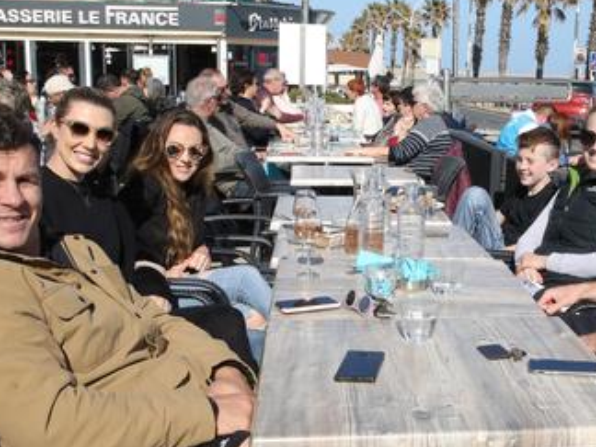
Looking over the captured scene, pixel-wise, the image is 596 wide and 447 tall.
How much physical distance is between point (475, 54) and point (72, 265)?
6080cm

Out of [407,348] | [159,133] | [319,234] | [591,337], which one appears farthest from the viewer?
[159,133]

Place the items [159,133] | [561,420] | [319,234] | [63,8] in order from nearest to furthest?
1. [561,420]
2. [319,234]
3. [159,133]
4. [63,8]

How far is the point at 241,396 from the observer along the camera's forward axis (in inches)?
102

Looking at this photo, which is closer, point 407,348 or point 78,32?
point 407,348

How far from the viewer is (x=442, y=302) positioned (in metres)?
2.94

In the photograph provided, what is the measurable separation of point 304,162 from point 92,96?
522 cm

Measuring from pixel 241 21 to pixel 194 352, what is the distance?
92.6ft

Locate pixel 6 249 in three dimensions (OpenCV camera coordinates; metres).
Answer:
(-0.79, 0.07, 2.51)

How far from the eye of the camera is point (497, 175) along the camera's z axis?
8209 millimetres

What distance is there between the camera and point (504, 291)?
122 inches

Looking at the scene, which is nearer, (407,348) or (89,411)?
(89,411)

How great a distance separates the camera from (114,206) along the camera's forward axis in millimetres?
3981

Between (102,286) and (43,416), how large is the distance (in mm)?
757

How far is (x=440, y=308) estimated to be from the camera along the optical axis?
9.39 feet

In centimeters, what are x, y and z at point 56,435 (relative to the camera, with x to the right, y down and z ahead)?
(-53, 47, 200)

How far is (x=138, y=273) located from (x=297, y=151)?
589 centimetres

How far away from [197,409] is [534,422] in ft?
2.73

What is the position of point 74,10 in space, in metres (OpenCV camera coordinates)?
(-6.86, -6.55, 28.81)

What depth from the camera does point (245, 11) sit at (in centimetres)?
3024

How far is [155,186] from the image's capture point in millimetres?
4722

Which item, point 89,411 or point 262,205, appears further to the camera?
point 262,205

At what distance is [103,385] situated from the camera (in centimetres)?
239
